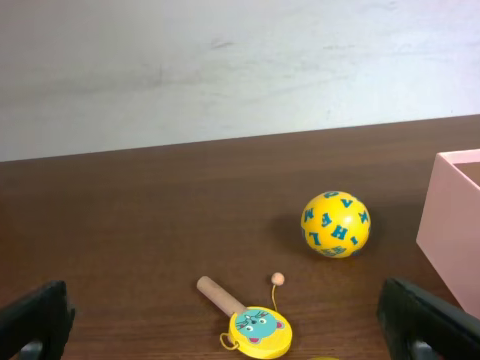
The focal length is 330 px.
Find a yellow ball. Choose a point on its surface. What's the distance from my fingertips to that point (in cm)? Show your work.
Where the fingertips would meet: pixel (225, 295), depth ≈ 9.5 cm
Yellow ball: pixel (334, 221), depth ≈ 31.4 cm
Forward = object depth − fingertip depth = 31.4 − 9.5 = 21.9 cm
Right of the fingertips ≈ 10.3 cm
Down from the fingertips ≈ 0.6 cm
Total distance = √(forward² + right² + down²) = √(21.9² + 10.3² + 0.6²) = 24.2 cm
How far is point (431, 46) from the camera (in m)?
0.557
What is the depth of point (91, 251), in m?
0.397
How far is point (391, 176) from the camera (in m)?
0.458
